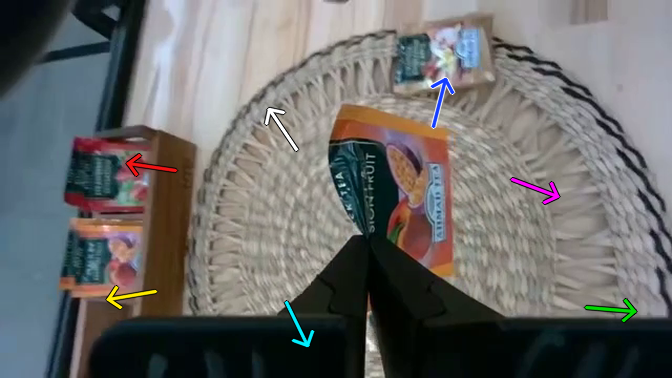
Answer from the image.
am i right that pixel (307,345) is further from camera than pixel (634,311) No
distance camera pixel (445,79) 259 mm
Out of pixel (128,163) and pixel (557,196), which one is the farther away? Pixel (128,163)
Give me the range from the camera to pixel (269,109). 328 mm
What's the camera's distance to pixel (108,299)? 303 mm
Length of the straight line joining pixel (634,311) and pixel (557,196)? 79 mm
